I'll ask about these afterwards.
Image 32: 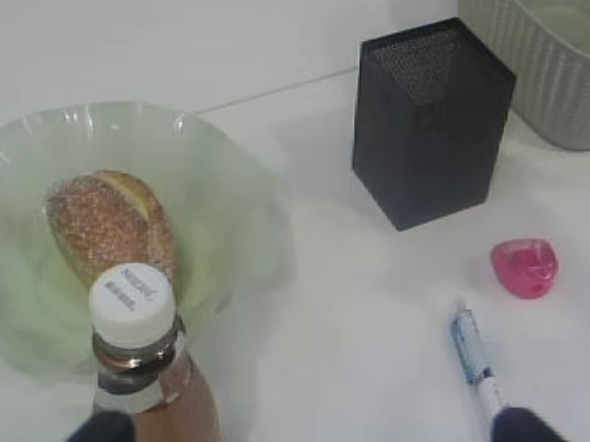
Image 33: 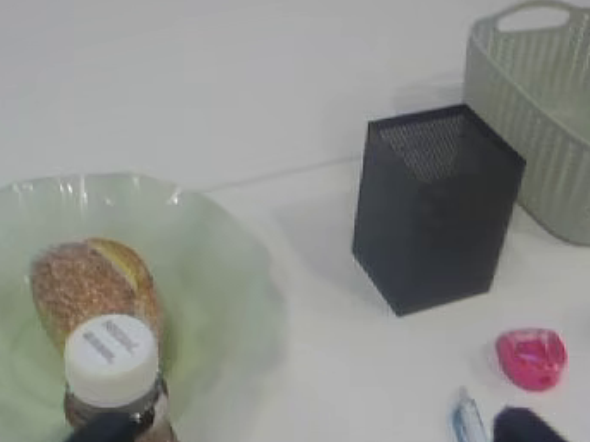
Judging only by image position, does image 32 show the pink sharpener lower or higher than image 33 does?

higher

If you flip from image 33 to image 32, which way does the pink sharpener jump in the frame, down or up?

up

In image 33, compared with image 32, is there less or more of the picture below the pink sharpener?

less

